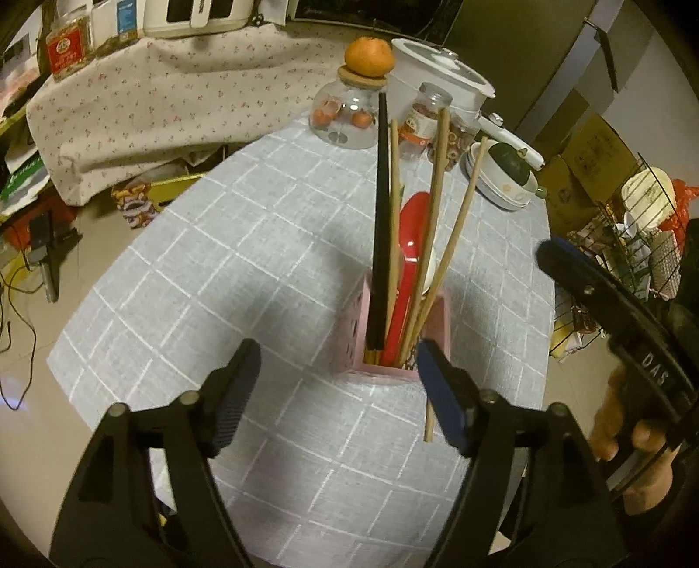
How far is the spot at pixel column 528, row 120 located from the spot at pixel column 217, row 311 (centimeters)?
Around 90.0 cm.
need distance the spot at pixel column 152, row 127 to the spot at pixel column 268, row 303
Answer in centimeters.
Around 48.1 cm.
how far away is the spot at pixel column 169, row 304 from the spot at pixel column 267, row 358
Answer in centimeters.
Around 12.2 cm.
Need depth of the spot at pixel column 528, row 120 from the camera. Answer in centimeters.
Around 54.7 cm.
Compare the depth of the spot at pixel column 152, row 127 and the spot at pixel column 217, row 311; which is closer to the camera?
The spot at pixel column 217, row 311.
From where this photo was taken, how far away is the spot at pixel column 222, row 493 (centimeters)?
Around 17.6 cm.
